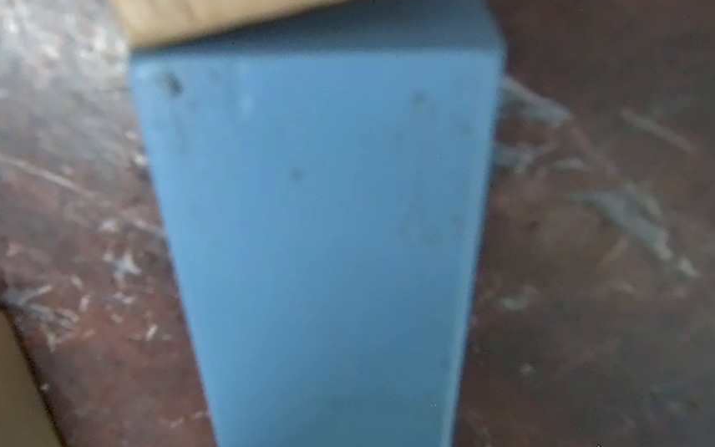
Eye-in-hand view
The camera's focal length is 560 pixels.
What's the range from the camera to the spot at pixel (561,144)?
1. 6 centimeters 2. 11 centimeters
1. 6 centimeters
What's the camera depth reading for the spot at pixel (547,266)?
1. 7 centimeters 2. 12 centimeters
1. 7 centimeters
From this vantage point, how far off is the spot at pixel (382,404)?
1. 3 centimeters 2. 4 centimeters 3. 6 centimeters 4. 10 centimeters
3. 6 centimeters
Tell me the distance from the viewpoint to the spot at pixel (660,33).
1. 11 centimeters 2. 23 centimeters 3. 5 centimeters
3. 5 centimeters
